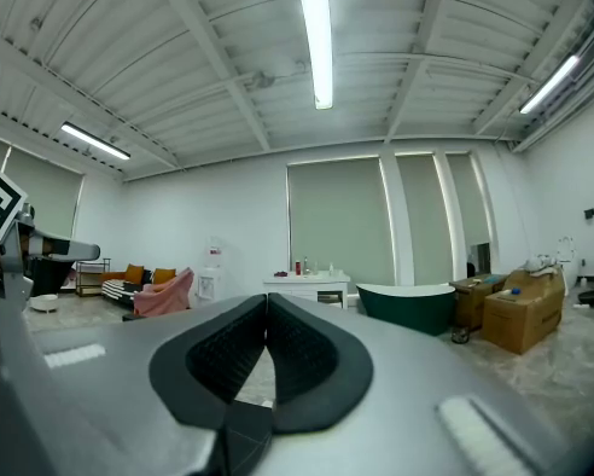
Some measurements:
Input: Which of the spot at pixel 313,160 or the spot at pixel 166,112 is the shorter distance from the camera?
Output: The spot at pixel 166,112
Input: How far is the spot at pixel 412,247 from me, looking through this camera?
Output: About 8 feet
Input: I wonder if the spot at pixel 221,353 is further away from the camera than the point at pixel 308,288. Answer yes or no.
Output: No
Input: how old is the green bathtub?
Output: i can't tell its age from a photo.
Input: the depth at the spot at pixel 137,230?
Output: About 9 feet
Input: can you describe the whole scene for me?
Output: a gripper with dark jaws fills the bottom of the view, and behind it is a large room with white walls, a beamed white ceiling and long bright lights. there's a sofa with orange cushions and something pink on the left, a white piece of furniture with small items on top in the middle, and a dark green tub with cardboard boxes on the right. the tall windows have their grey-green blinds pulled down.
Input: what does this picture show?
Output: it's a wide-angle view past a black-tipped gripper into a big white room with a green bathtub, cardboard boxes, a white table or cabinet and some seating.
